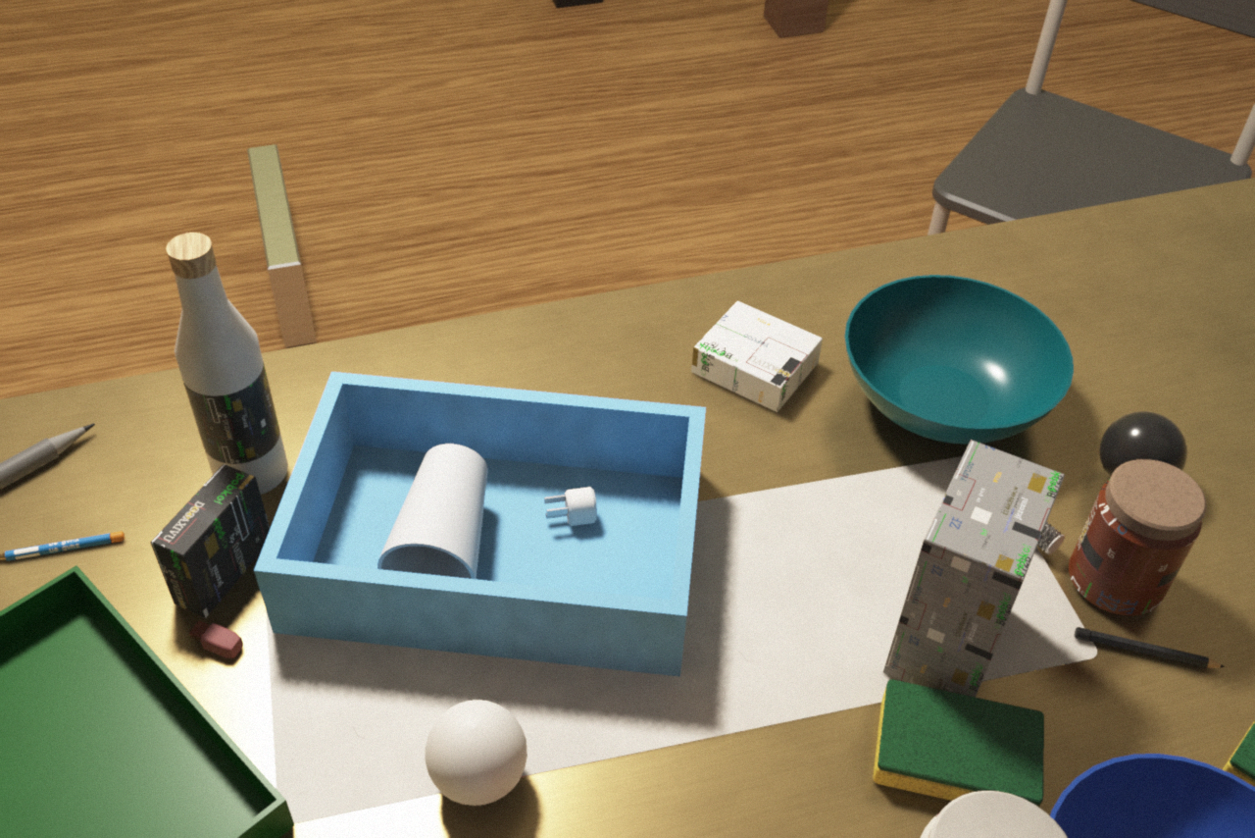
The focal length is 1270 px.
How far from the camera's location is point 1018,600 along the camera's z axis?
0.974 metres

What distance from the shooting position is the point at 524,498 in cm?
102.7

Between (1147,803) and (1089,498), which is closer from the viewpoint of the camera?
(1147,803)

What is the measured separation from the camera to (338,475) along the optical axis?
1.026 m

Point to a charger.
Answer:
(575,506)

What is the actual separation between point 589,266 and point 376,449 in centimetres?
168.2

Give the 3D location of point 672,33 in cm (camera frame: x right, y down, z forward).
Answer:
(11.8, -102.2, 338.6)

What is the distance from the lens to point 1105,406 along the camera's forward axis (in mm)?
1124

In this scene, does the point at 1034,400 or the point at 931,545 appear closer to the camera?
the point at 931,545

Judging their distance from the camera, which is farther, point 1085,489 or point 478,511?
point 1085,489

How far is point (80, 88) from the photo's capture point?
3124 mm

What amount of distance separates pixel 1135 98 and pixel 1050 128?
3.666ft

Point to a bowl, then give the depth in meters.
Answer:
(957, 358), 1.153 meters

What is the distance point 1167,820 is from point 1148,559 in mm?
182

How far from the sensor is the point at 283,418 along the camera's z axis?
108.7 cm

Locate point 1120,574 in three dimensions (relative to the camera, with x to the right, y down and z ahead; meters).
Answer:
(0.360, 0.114, 0.932)

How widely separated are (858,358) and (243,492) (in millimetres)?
524

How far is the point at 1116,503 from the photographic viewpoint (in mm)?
909

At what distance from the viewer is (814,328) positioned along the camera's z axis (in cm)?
118.6
